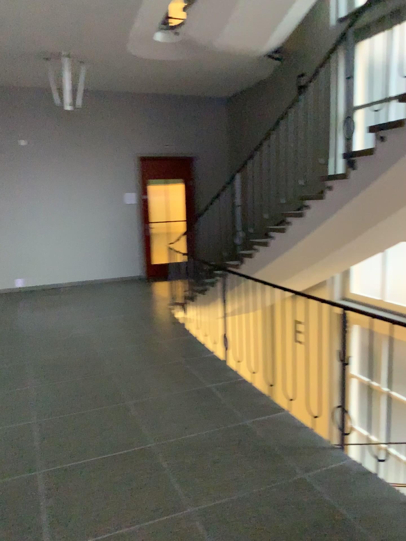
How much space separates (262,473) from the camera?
2.55 metres

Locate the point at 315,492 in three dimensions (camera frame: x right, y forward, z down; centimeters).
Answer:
(60, 237, 120)

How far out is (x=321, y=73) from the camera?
12.2 feet

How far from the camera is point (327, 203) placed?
3.85m

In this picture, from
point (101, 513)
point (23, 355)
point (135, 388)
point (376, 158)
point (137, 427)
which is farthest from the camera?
point (23, 355)

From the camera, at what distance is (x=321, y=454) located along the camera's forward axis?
269 cm

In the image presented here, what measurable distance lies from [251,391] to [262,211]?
2.02 metres

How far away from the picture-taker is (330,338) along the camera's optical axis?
108 inches

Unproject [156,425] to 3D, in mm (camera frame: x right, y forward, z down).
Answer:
(-317, 3117, 1113)

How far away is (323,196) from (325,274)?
134 cm

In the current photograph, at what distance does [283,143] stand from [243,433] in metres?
2.71

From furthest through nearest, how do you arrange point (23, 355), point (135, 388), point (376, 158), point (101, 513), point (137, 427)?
point (23, 355), point (135, 388), point (376, 158), point (137, 427), point (101, 513)

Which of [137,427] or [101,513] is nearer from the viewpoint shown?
[101,513]

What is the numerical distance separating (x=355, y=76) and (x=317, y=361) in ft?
7.01

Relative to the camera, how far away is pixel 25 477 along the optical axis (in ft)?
8.39

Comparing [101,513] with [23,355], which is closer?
[101,513]

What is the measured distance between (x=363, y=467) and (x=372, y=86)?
2.56 metres

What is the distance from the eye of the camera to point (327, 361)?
279cm

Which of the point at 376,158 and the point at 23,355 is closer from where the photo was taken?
the point at 376,158

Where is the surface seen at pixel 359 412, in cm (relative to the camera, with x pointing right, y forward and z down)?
(92, 261, 86)

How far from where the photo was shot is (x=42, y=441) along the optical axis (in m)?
2.93

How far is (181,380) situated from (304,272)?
1.89m

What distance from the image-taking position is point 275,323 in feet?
10.8
